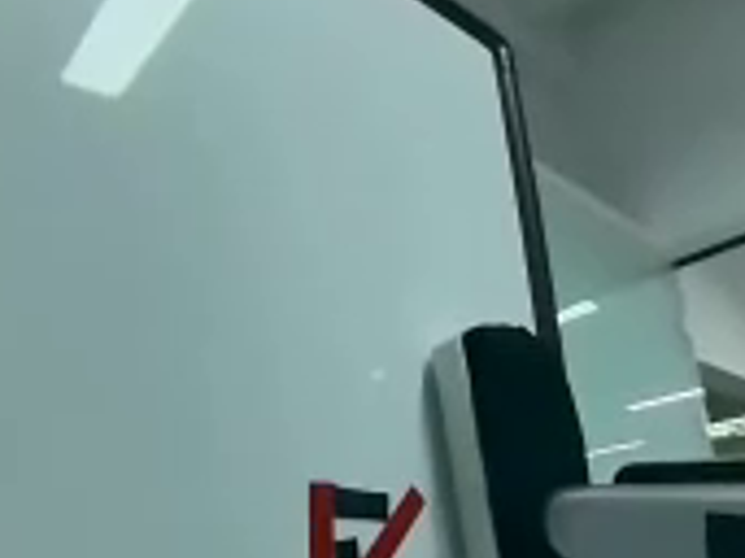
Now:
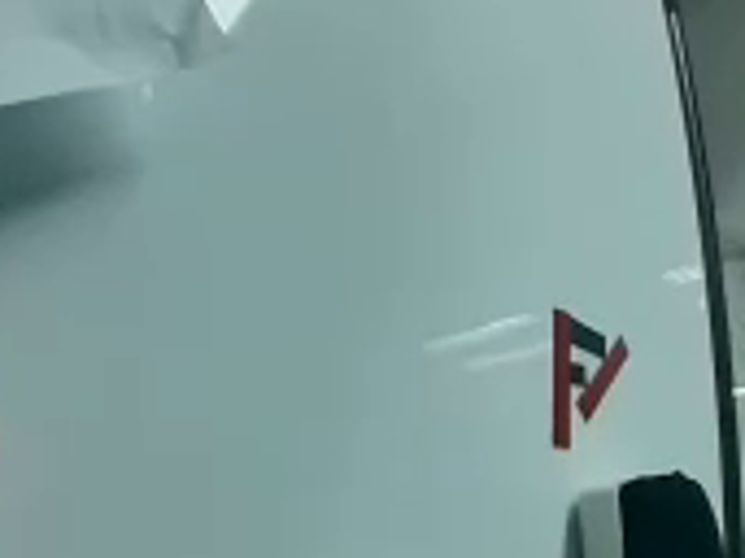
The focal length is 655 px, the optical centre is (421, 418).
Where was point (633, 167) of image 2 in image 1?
[438, 272]
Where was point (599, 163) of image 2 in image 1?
[383, 281]
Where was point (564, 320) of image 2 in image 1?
[324, 492]
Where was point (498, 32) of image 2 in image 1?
[238, 154]
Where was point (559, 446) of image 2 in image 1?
out of view
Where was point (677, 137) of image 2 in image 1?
[506, 216]
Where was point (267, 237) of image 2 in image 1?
out of view
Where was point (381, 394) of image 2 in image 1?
out of view
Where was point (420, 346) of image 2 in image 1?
out of view
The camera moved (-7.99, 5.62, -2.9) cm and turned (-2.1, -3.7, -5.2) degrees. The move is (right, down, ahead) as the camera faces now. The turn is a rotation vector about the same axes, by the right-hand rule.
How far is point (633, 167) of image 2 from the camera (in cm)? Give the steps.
In image 1: (438, 272)
Lens distortion: too large to triangulate
Estimated depth ≈ 33.2 cm
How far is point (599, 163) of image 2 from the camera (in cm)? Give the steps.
In image 1: (383, 281)
Lens distortion: too large to triangulate
Estimated depth ≈ 30.6 cm
